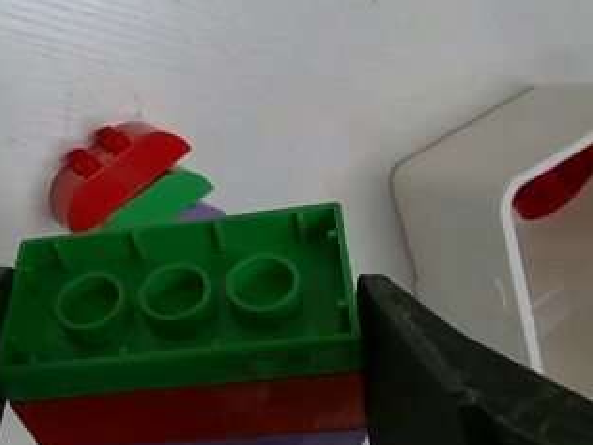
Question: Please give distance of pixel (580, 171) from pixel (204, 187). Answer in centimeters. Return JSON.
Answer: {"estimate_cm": 21.8}

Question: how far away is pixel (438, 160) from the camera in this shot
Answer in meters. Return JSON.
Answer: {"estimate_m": 0.407}

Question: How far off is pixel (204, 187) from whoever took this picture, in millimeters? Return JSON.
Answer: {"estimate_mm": 332}

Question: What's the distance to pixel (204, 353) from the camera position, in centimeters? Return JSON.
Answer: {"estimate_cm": 12.4}

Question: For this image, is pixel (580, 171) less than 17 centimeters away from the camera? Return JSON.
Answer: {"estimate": false}

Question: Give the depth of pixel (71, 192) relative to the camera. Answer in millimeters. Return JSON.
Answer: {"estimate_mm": 303}

